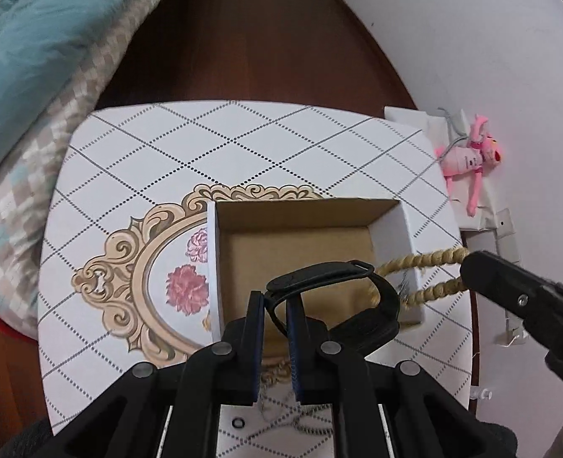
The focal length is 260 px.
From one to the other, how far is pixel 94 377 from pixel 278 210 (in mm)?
260

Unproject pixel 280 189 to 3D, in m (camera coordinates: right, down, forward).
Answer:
(-0.001, -0.044, 0.287)

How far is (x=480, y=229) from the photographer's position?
0.679 m

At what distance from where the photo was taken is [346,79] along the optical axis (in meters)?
1.052

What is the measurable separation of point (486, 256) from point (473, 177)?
0.788 meters

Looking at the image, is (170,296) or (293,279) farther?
(170,296)

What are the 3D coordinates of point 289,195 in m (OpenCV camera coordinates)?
(0.009, -0.037, 0.287)

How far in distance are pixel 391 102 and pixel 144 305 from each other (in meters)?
1.287

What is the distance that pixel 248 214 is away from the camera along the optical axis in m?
0.221

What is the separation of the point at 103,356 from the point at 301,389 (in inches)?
9.52

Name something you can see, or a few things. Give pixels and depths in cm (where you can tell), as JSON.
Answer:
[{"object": "white table", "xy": [229, 143], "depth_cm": 29.4}, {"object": "small dark ring", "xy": [238, 423]}, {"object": "black watch", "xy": [338, 294], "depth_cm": 25.7}, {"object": "open cardboard box", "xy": [393, 218], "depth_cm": 24.3}]

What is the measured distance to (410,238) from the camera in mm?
217

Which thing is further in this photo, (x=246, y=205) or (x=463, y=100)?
(x=463, y=100)

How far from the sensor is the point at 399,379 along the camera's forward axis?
61 mm

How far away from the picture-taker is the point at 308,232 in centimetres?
27.4

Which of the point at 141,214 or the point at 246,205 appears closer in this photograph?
the point at 246,205

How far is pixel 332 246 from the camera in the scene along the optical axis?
274mm

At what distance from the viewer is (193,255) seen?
9.69 inches
